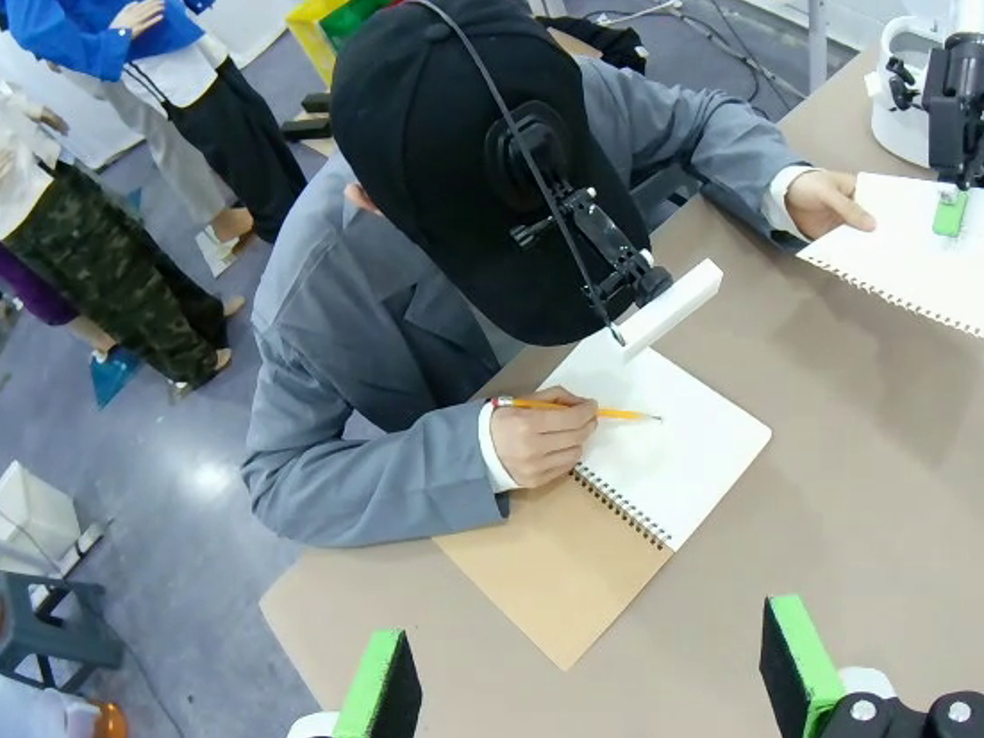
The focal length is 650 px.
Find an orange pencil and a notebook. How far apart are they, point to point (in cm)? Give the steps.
Orange pencil: pixel (609, 415), depth ≈ 60.0 cm
Notebook: pixel (586, 540), depth ≈ 56.8 cm
Offset in the image plane ≈ 11.4 cm
Depth offset = 60.0 - 56.8 = 3.2 cm
Straight-line distance = √(offset in the image plane² + depth offset²) = √(11.4² + 3.2²) = 11.8 cm
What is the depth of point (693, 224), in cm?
66.8
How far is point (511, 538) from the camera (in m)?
0.587
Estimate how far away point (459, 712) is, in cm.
53.9
